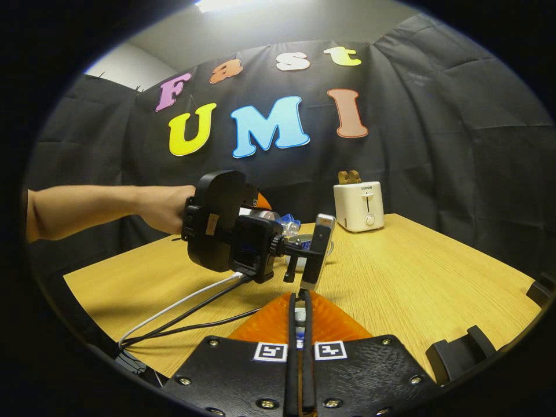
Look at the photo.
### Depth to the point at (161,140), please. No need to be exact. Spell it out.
Eight hundred forty-seven millimetres

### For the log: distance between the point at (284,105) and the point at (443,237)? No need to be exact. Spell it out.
Eight hundred fifty-nine millimetres

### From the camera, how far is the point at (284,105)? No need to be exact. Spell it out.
Seven hundred fifty millimetres

